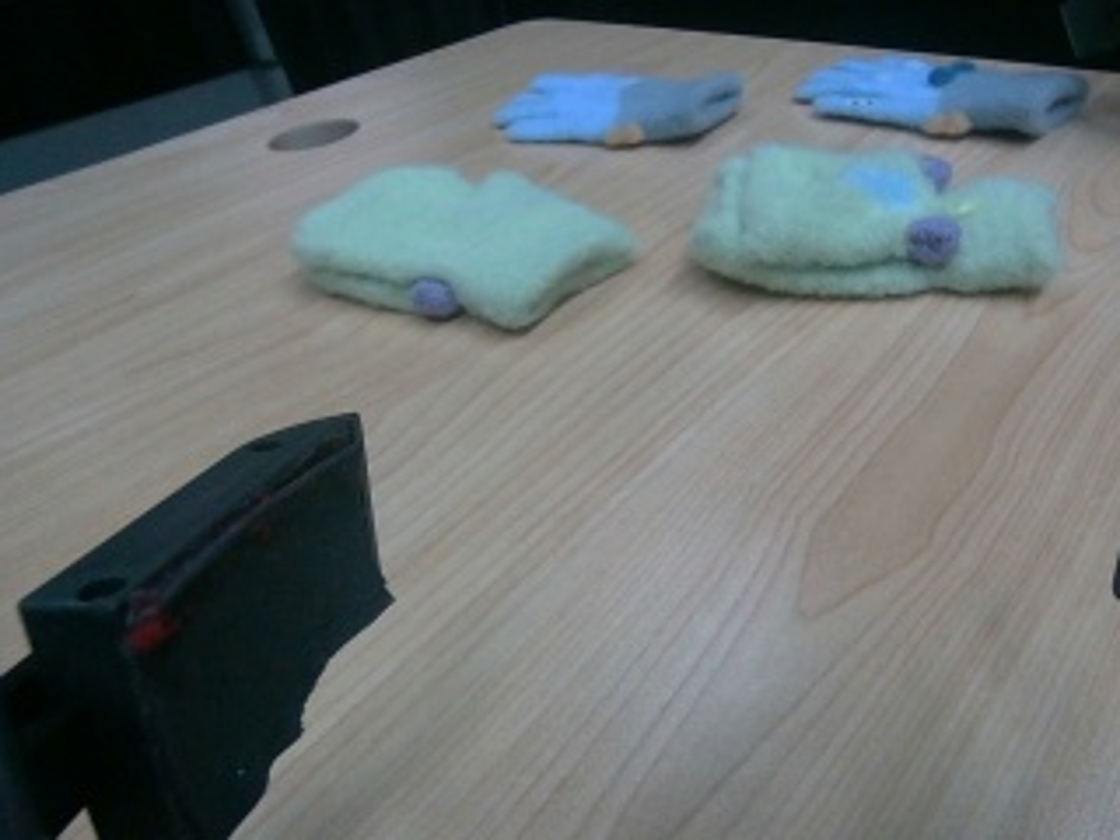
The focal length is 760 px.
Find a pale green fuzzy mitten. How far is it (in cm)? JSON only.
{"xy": [432, 246], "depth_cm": 25.4}
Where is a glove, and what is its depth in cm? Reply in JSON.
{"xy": [607, 110], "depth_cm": 37.3}
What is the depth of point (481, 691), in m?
0.145
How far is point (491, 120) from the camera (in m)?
0.414
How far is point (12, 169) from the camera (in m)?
1.308
